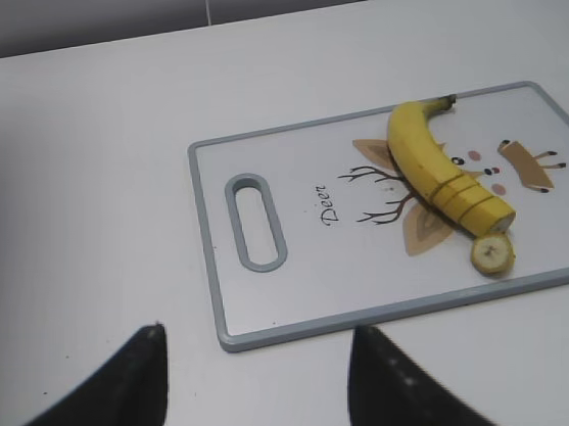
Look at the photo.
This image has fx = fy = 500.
gripper lateral delta to the banana at (429, 163): 0.142 meters to the right.
the cutting board at (214, 285) left or right of hand: Left.
viewer distance to the cutting board at (214, 285): 0.390 meters.
the banana at (429, 163) along-axis offset from the jaw tips: 0.301 meters.
